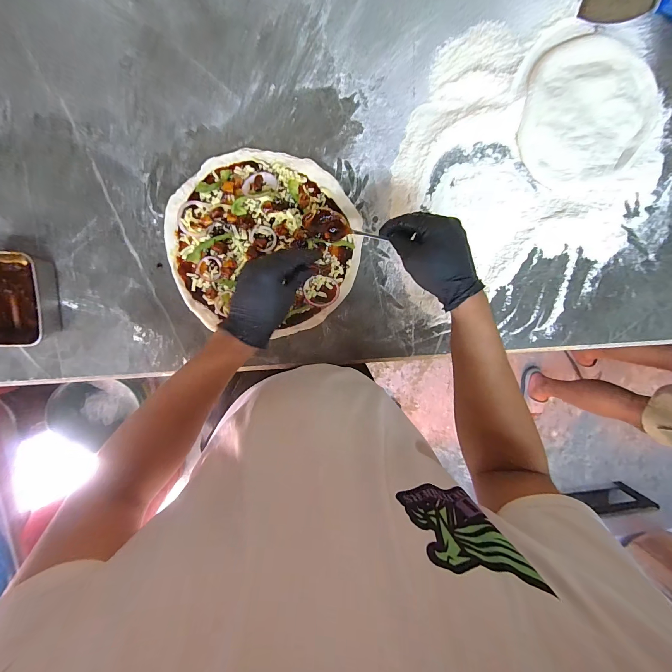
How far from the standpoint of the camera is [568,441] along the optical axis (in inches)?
67.55

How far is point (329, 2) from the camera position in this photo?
0.458 meters

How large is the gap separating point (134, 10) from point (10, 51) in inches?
7.29

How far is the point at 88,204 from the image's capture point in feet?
1.543

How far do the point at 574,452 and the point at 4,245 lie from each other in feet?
7.970

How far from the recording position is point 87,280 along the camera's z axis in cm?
48.4

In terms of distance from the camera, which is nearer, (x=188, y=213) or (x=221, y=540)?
(x=221, y=540)

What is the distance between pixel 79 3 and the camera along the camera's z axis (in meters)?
0.424

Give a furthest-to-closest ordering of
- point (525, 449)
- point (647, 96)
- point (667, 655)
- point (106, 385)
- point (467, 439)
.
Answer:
1. point (106, 385)
2. point (647, 96)
3. point (467, 439)
4. point (525, 449)
5. point (667, 655)

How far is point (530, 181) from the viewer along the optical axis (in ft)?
1.716

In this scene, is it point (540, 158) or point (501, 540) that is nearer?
point (501, 540)

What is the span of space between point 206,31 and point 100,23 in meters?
0.143

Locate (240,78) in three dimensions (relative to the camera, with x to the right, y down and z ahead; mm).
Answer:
(-146, -393, 461)

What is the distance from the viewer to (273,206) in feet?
1.588

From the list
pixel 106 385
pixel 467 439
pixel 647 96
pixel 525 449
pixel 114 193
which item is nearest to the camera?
pixel 525 449

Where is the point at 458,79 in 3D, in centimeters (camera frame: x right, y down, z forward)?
(19.5, -40.8, 48.0)

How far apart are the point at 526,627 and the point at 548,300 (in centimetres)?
54.0

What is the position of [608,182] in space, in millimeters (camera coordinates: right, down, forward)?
(469, -265, 520)

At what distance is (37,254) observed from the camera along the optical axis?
0.477 m

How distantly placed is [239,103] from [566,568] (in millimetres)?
659

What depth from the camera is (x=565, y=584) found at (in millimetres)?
199

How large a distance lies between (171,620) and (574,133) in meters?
0.774

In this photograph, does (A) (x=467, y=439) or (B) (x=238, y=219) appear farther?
(B) (x=238, y=219)
